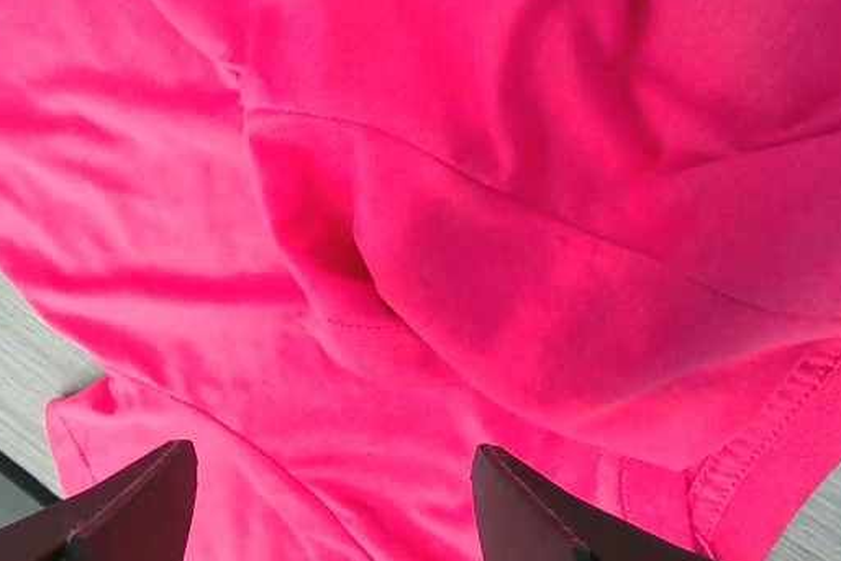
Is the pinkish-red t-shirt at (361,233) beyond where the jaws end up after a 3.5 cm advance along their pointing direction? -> yes
